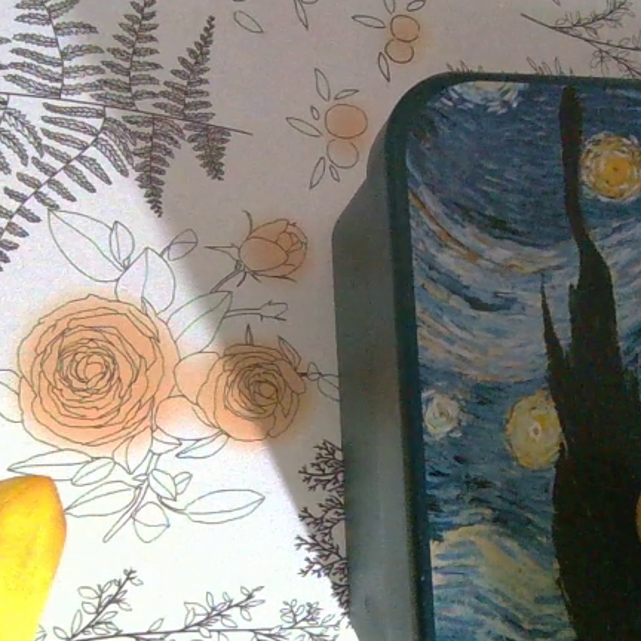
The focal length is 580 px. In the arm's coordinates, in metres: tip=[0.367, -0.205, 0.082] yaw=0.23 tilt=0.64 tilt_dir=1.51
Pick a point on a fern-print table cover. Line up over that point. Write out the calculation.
Fern-print table cover: at (117, 128)
Spot straight below the gripper: (298, 454)
Error right in the image ≈ -0.051 m
Error up in the image ≈ 0.090 m
Image right, in the arm's axes = (cos(yaw), sin(yaw)) = (cos(0.23), sin(0.23)) = (0.974, 0.228)
Image up, in the arm's axes = (-sin(yaw), cos(yaw)) = (-0.228, 0.974)
Move = error right * image right + error up * image up = -0.051 * (0.974, 0.228) + 0.090 * (-0.228, 0.974) = (-0.070, 0.076) m
New position = tip + move = (0.367, -0.205) + (-0.070, 0.076) = (0.297, -0.129) m
Distance to move = sqrt((-0.070)^2 + 0.076^2) = 0.103 m
Lined up before the move (within 0.02 m)? 0.103 >= 0.02, so no
